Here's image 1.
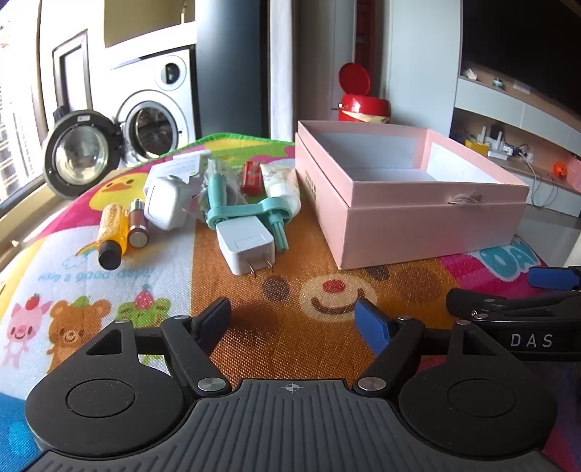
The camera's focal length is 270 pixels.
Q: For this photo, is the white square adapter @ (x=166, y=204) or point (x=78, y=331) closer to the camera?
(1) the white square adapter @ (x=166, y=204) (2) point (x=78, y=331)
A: 2
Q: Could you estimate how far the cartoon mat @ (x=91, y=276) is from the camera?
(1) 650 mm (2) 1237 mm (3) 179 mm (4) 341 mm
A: 3
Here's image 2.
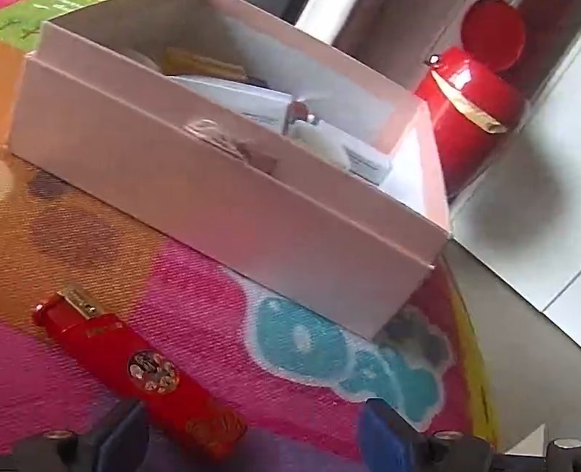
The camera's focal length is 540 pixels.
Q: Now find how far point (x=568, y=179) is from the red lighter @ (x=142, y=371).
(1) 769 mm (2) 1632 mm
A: 2
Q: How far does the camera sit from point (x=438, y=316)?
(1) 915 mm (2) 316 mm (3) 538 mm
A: 2
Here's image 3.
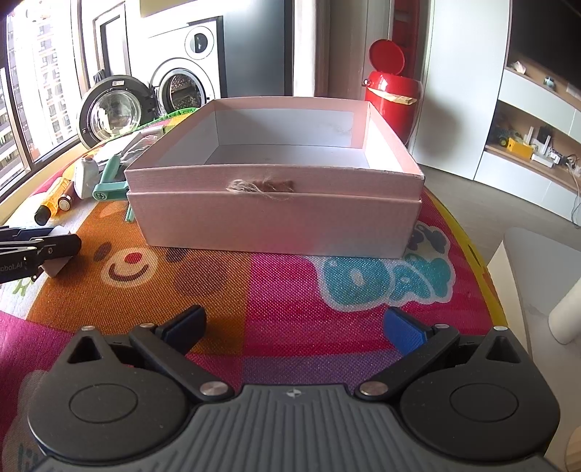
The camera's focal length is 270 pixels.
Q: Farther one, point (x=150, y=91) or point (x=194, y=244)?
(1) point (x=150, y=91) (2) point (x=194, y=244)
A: 1
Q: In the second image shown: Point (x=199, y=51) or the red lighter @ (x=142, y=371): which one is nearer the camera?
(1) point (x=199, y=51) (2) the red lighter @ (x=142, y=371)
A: 2
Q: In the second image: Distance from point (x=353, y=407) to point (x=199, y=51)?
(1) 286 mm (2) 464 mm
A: 1
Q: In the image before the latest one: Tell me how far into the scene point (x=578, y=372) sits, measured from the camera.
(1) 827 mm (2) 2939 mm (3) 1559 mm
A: 3
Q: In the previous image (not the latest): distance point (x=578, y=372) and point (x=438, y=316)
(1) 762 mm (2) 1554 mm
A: 2
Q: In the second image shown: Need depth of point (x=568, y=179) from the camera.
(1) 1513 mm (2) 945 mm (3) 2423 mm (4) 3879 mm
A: 1
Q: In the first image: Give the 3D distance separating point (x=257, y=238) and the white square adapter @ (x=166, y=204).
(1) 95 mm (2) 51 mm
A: 1
